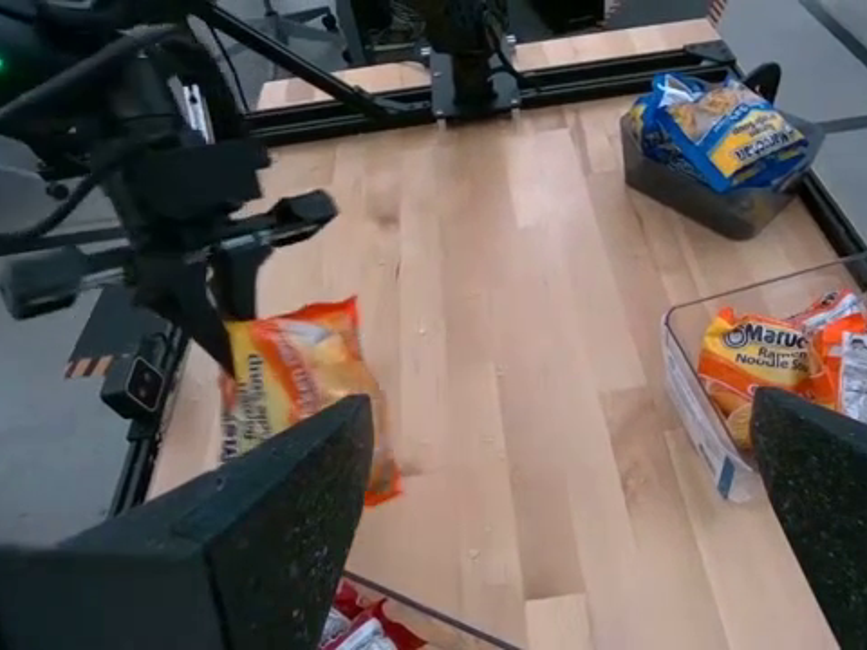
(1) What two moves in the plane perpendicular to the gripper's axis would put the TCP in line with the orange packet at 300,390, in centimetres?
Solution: Left by 14 cm; down by 11 cm
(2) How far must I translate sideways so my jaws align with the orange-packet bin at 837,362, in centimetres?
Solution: Right by 22 cm
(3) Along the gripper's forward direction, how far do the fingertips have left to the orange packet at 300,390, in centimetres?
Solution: 22 cm
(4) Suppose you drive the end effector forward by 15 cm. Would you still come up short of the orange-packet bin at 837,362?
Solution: Yes
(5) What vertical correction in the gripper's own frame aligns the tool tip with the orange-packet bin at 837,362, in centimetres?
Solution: Down by 11 cm
